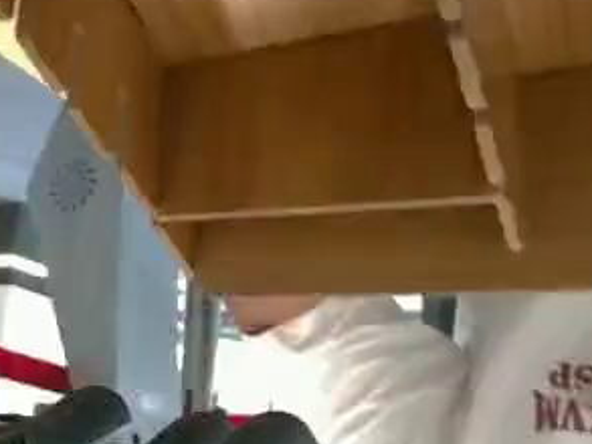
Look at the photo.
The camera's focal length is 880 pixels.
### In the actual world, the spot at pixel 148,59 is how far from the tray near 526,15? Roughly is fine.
Straight line: 11 cm.

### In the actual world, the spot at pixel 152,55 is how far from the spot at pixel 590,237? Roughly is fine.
Straight line: 14 cm.

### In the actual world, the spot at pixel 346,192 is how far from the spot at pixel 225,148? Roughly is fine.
Straight line: 4 cm.

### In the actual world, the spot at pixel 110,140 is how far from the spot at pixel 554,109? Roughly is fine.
Straight line: 12 cm.

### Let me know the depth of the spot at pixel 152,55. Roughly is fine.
I'd estimate 28 cm.

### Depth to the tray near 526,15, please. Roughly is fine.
25 cm, roughly.

